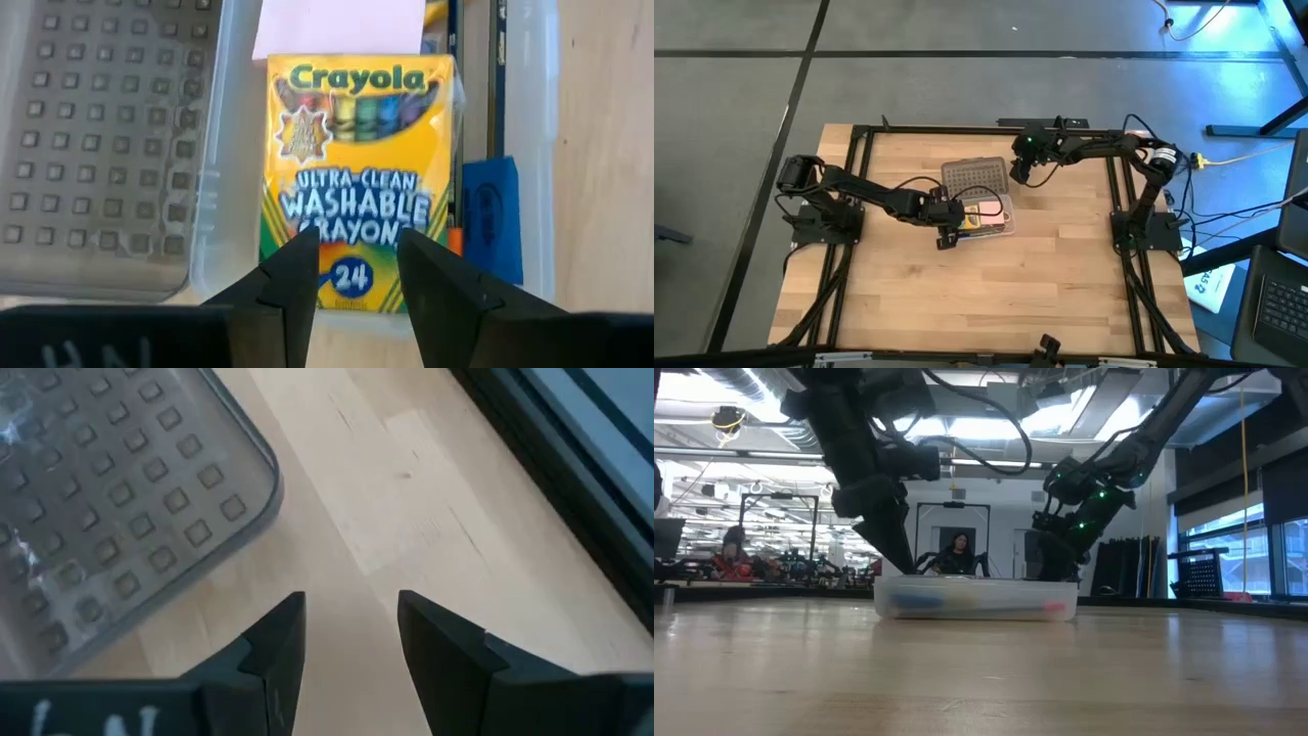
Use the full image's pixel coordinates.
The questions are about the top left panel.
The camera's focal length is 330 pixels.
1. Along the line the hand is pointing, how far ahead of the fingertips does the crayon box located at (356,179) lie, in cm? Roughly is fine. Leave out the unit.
2
